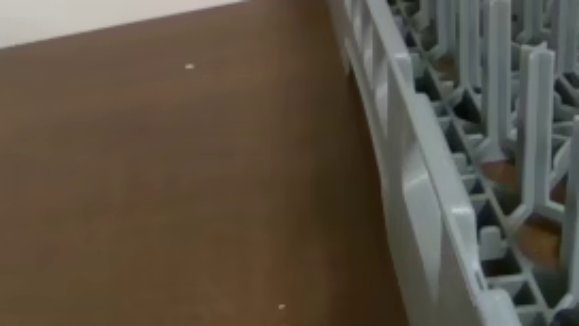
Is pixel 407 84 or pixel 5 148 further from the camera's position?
pixel 5 148

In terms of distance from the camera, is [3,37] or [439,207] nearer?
[439,207]

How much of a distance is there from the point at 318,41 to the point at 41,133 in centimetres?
21.7

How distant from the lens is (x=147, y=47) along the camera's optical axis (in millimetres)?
562

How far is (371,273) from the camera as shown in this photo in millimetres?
334

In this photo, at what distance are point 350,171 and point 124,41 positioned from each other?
27.7 cm

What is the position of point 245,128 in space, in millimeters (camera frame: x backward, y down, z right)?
(-446, -22, -29)

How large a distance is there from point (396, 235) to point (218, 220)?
106 millimetres

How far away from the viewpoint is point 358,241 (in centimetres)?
35.2

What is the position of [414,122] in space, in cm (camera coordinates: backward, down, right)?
(-24.6, -1.5, 4.2)

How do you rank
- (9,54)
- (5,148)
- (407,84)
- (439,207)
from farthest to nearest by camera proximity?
1. (9,54)
2. (5,148)
3. (407,84)
4. (439,207)

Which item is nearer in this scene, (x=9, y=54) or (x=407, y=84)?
(x=407, y=84)

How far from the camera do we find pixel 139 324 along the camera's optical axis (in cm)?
32.6

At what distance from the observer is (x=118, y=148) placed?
449mm

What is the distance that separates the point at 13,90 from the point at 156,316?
29.4 centimetres

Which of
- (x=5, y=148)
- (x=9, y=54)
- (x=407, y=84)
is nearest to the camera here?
(x=407, y=84)

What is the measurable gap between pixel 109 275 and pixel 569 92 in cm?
27.0

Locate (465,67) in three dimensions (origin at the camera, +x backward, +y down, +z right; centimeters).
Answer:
(-42.4, -5.8, 10.3)

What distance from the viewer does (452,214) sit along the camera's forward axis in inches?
8.46

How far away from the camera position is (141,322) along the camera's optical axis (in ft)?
1.073

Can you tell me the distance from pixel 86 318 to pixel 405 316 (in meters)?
0.149

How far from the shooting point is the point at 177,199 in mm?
397

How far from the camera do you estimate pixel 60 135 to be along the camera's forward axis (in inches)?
18.57
